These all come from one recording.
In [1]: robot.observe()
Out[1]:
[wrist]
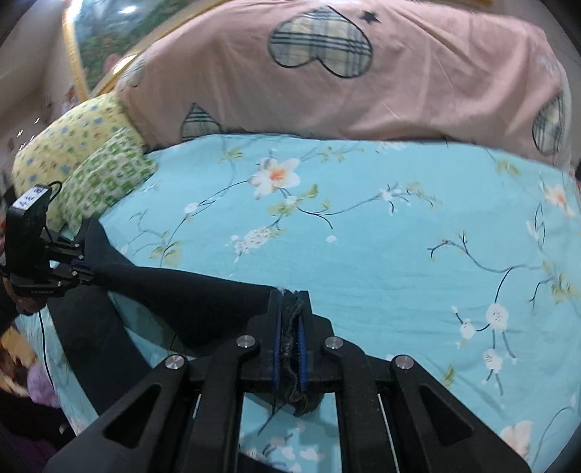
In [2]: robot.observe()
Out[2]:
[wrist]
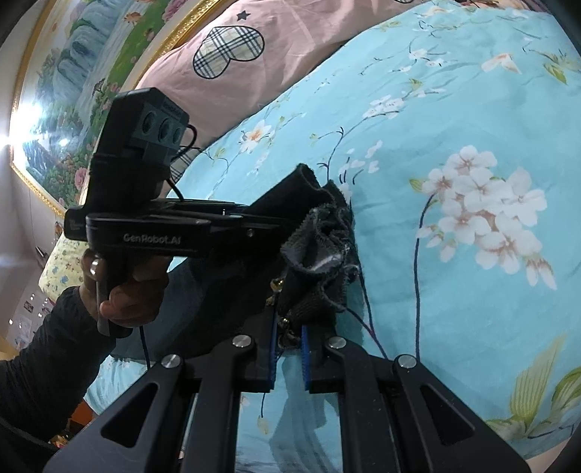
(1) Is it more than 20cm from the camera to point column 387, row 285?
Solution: no
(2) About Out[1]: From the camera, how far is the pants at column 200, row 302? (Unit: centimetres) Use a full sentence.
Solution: The distance from the camera to the pants at column 200, row 302 is 16.8cm.
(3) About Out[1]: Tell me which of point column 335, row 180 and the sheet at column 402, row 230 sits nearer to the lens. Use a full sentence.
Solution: Depth-wise, of point column 335, row 180 and the sheet at column 402, row 230, the nearer is the sheet at column 402, row 230.
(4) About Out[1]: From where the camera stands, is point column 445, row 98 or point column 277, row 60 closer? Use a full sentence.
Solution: Between point column 445, row 98 and point column 277, row 60, the one closer to the camera is point column 445, row 98.
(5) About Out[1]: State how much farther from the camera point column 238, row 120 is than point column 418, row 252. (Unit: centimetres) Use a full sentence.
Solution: The distance from the camera to point column 238, row 120 exceeds that to point column 418, row 252 by 28.8cm.
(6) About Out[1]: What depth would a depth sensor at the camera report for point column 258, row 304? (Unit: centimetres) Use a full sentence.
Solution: From where the picture was taken, point column 258, row 304 is about 14.3cm away.
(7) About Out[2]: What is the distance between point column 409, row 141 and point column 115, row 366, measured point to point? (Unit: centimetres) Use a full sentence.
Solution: Between point column 409, row 141 and point column 115, row 366, the distance is 74.6cm.
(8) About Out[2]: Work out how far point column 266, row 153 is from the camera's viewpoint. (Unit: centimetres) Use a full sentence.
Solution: The range from the camera to point column 266, row 153 is 40.6cm.
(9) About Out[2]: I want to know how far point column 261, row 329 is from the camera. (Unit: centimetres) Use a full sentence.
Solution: The distance from the camera to point column 261, row 329 is 9.3cm.
